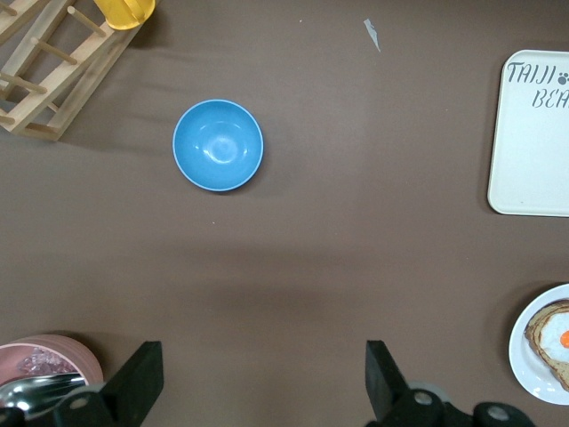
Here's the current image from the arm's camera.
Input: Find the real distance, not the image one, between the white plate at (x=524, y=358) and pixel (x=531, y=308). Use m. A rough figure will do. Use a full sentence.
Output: Going straight from the white plate at (x=524, y=358) to pixel (x=531, y=308) covers 0.10 m.
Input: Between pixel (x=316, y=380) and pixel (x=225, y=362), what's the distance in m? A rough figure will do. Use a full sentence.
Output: The estimated distance from pixel (x=225, y=362) to pixel (x=316, y=380) is 0.17 m.
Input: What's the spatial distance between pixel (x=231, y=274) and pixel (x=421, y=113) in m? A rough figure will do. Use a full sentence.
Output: Pixel (x=231, y=274) and pixel (x=421, y=113) sit about 0.42 m from each other.
